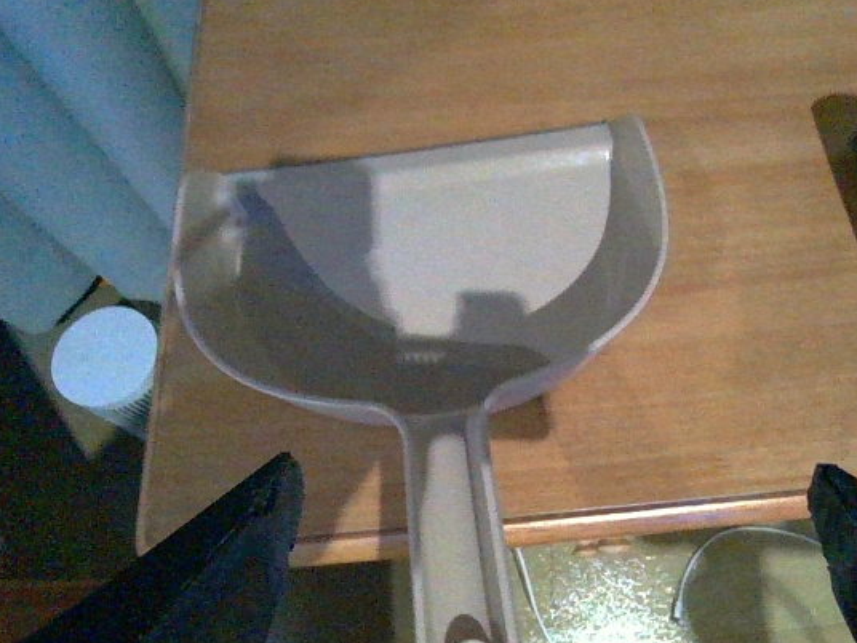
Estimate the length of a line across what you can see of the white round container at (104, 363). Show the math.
Real size ≈ 11.3 cm
Edge pixels: (89, 410), (138, 311)
Size in pixels = √((138 − 89)² + (410 − 311)²) = 110 px
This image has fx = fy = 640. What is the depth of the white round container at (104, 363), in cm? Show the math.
Depth = focal length × real size ÷ size in pixels = 640 × 11.3 ÷ 110 = 65.7 cm
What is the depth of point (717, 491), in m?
0.286
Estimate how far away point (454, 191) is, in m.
0.347
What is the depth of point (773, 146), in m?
0.356
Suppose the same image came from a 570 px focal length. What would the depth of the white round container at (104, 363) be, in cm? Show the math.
Depth = focal length × real size ÷ size in pixels = 570 × 11.3 ÷ 110 = 58.6 cm
